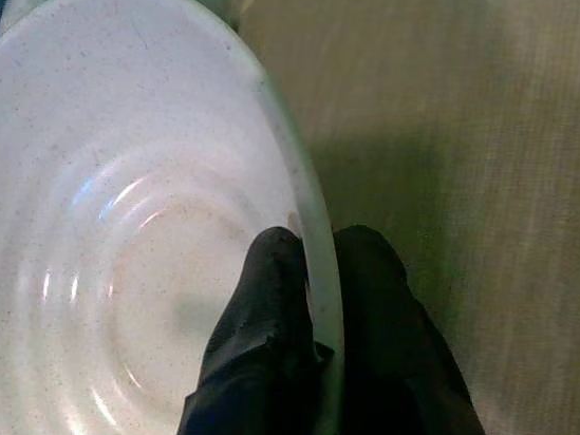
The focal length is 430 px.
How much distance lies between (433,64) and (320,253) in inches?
3.71

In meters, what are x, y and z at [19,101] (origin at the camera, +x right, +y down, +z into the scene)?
(-0.090, -0.039, 0.139)

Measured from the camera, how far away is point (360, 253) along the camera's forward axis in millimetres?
76

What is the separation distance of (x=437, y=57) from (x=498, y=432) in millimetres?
104

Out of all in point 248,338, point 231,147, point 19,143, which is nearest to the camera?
point 248,338

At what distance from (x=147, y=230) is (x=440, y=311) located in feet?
0.316

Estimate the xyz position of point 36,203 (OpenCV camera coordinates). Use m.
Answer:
(-0.093, -0.005, 0.155)

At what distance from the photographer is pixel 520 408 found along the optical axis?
97 mm

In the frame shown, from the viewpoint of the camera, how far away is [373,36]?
0.153 metres

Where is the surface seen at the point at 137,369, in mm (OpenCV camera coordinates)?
(-52, 51, 145)

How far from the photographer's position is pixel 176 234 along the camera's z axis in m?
0.140

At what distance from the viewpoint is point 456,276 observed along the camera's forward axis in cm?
11.4

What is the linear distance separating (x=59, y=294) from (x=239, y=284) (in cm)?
11.3

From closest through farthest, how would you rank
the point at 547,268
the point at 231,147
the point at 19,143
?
the point at 547,268 → the point at 231,147 → the point at 19,143

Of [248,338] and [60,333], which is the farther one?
[60,333]

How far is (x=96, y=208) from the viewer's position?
0.153 metres

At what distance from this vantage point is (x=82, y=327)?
0.510 feet

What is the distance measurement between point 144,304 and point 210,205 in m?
0.043

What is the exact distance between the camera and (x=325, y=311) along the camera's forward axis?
0.065m

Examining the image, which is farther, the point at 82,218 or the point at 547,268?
the point at 82,218

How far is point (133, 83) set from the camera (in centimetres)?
13.0

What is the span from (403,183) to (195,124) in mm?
65

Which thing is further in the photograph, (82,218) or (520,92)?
(82,218)
